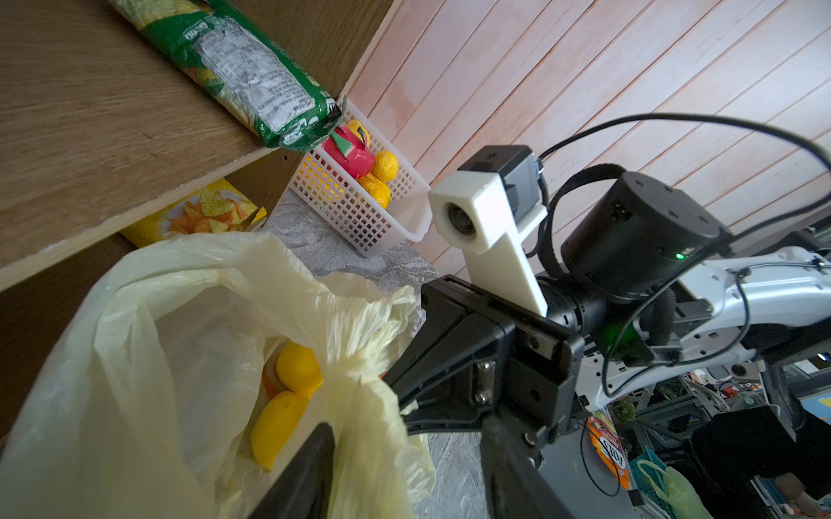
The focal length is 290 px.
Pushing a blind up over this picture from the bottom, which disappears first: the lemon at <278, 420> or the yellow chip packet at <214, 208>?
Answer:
the lemon
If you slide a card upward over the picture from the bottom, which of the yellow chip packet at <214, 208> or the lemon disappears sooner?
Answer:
the lemon
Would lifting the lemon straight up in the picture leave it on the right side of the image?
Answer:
no
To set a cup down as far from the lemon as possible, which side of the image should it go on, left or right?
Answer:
right
